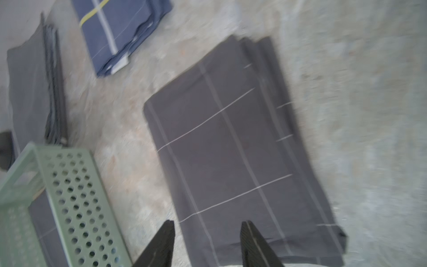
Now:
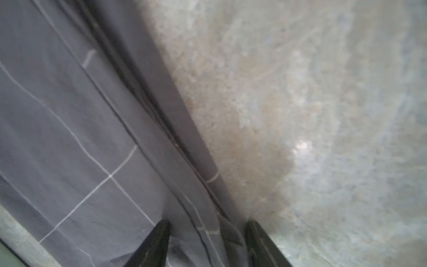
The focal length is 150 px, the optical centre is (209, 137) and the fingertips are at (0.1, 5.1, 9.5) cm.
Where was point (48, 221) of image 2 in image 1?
[194, 208]
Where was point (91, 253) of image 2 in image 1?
[215, 236]
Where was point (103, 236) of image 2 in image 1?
[232, 225]
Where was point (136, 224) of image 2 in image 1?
[263, 221]
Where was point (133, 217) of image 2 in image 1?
[263, 216]
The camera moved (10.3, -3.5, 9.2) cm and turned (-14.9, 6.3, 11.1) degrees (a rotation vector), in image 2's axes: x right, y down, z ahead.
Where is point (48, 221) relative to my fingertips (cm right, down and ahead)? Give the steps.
Same point in image 1: (194, 208)
Lens distortion: small
Without the rotation = (194, 208) rotated by (14.9, -6.3, -11.1) degrees = (189, 168)
Shift in x = 189 − 48 = 141 px
Pixels from centre = 189 − 209 = -20 px
Depth = (focal length × move right − pixels from centre × move ahead) ÷ shift = (150 × 10.3 − (-20) × 9.2) ÷ 141 = (1545 − (-184)) ÷ 141 = 1729 ÷ 141 = 12.3 cm
Right of the camera ≈ -13.3 cm
Down from the camera ≈ 6.5 cm
Offset = (right, down, depth) − fingertips = (-13.3, 6.5, 12.3) − (0.1, 5.1, 9.5) = (-13.4, 1.4, 2.8) cm
Between the fingers? no
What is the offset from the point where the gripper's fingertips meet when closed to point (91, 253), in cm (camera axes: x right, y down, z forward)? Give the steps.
Same point in image 1: (215, 236)
Lens distortion: small
Without the rotation = (215, 236) rotated by (14.9, -6.3, -11.1) degrees = (212, 186)
Shift in x = 212 − 91 = 121 px
Pixels from centre = 212 − 209 = 3 px
Depth = (focal length × move right − pixels from centre × move ahead) ÷ shift = (150 × 10.3 − 3 × 9.2) ÷ 121 = (1545 − 27.6) ÷ 121 = 1517.4 ÷ 121 = 12.5 cm
Right of the camera ≈ -9.9 cm
Down from the camera ≈ 9.0 cm
Offset = (right, down, depth) − fingertips = (-9.9, 9.0, 12.5) − (0.1, 5.1, 9.5) = (-10.0, 3.9, 3.0) cm
Between the fingers? no
